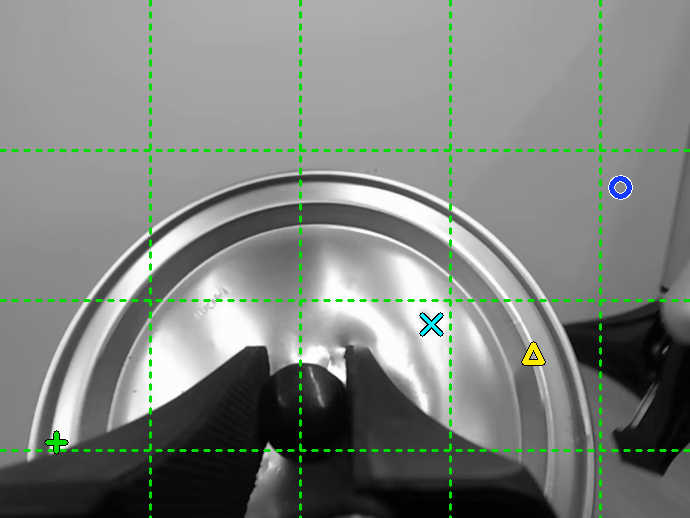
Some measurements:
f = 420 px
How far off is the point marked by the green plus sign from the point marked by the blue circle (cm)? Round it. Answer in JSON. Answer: {"estimate_cm": 68}
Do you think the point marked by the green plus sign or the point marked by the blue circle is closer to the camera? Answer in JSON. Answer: {"estimate": "point marked by the green plus sign"}
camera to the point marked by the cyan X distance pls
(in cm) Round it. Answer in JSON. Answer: {"estimate_cm": 15}
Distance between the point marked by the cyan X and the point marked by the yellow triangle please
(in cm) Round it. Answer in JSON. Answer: {"estimate_cm": 3}
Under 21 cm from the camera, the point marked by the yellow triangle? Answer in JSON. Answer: {"estimate": true}
